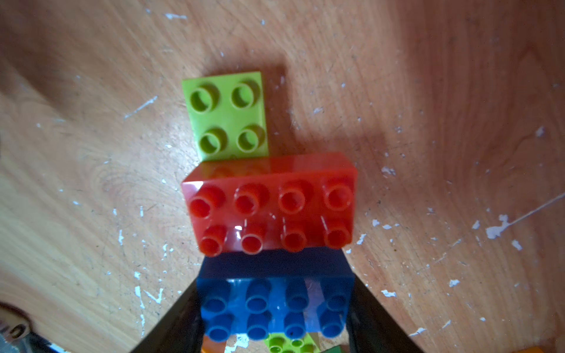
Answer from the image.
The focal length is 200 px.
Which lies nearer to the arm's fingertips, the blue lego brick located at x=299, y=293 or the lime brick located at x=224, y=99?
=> The blue lego brick.
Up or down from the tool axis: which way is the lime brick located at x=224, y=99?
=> Up.
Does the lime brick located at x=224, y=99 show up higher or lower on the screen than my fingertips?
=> Higher.
